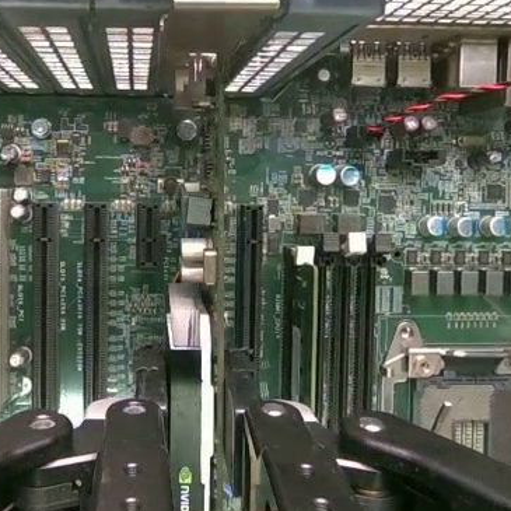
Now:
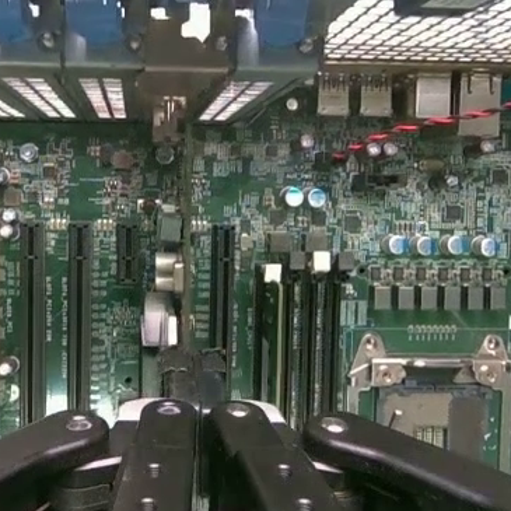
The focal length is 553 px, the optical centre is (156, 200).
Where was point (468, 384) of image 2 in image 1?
[510, 375]
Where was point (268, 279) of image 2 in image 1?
[300, 262]
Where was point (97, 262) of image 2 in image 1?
[114, 245]
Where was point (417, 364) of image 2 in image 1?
[457, 354]
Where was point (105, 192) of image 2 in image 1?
[123, 171]
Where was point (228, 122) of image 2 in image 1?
[257, 94]
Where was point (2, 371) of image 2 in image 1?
[13, 363]
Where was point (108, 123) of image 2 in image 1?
[126, 97]
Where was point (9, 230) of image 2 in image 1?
[20, 210]
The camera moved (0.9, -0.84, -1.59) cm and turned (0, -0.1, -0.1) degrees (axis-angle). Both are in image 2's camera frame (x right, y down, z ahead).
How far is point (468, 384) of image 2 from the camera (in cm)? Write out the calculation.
Match in image 1: (510, 375)
Lens distortion: small
Without the rotation = (510, 375) rotated by (0, 0.1, 0.1) degrees = (511, 376)
Parallax in x = 511 - 468 = 43 px
Pixels from centre = 511 - 156 = 355 px
Depth = (focal length * move right - pixels from centre * move ahead) / parallax = (553 * 0.9 - 355 * (-1.59)) / 43 = (497.7 - (-564.45)) / 43 = 1062.15 / 43 = 24.7 cm
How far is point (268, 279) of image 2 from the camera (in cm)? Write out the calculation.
Match in image 1: (300, 262)
Lens distortion: small
Without the rotation = (300, 262) rotated by (0, 0.1, 0.1) degrees = (301, 262)
Parallax in x = 301 - 268 = 33 px
Pixels from centre = 301 - 156 = 145 px
Depth = (focal length * move right - pixels from centre * move ahead) / parallax = (553 * 0.9 - 145 * (-1.59)) / 33 = (497.7 - (-230.55)) / 33 = 728.25 / 33 = 22.1 cm
